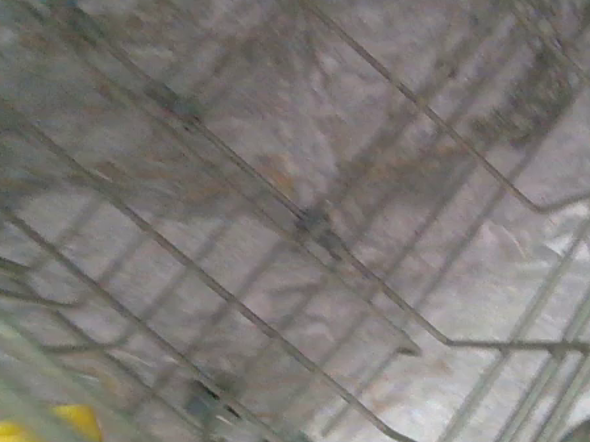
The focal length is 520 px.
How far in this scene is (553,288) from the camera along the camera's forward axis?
1.149ft

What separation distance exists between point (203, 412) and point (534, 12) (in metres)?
0.384

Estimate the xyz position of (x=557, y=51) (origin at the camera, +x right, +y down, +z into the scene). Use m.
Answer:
(0.207, -0.134, 0.391)

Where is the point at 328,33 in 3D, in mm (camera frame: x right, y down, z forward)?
(24, -133, 370)

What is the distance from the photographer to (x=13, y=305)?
304 mm

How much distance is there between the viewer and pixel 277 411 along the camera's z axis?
0.309 m

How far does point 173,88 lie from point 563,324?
31.1cm

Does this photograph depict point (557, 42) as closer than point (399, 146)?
No

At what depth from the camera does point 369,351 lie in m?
0.325

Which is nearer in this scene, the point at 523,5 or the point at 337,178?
the point at 337,178

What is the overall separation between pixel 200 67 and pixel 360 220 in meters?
0.145

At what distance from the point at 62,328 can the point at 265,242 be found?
0.412 feet

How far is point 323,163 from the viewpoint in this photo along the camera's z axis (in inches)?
13.69

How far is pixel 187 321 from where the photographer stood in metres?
0.314

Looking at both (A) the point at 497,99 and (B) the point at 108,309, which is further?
(A) the point at 497,99

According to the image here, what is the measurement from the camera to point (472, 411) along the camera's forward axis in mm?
325

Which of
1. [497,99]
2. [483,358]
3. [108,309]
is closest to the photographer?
[108,309]

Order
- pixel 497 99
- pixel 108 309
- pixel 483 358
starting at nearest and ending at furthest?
pixel 108 309
pixel 483 358
pixel 497 99

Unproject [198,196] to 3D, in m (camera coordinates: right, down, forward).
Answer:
(-0.060, -0.015, 0.332)

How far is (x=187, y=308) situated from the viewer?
1.036 feet

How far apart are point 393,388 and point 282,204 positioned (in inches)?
5.43

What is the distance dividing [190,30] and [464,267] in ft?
0.799

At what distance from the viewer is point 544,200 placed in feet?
1.202
